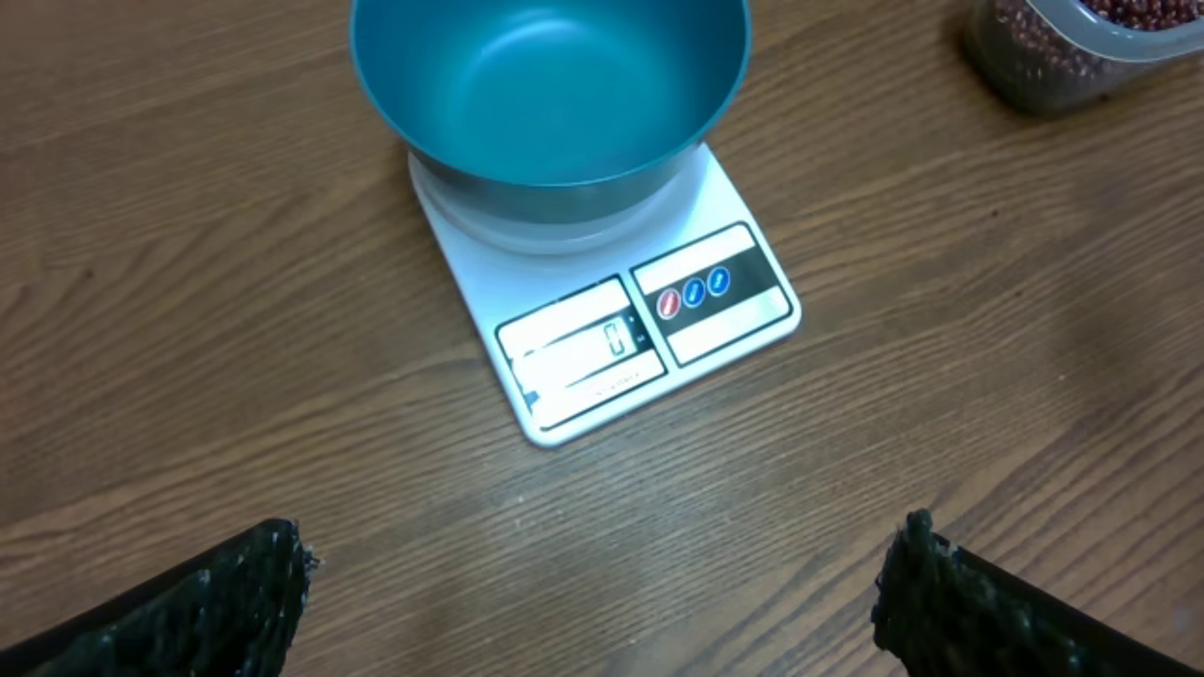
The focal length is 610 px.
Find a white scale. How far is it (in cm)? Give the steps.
Location: (629, 299)
Edges: (468, 309), (732, 186)
Size in pixels = √((732 - 468)² + (309 - 186)²) = 291 px
Real size ≈ 15.0 cm
Depth = focal length · real size / size in pixels = 610 · 15.0 / 291 = 31.4 cm
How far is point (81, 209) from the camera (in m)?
0.330
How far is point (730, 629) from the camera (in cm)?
27.2
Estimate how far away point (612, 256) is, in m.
0.305
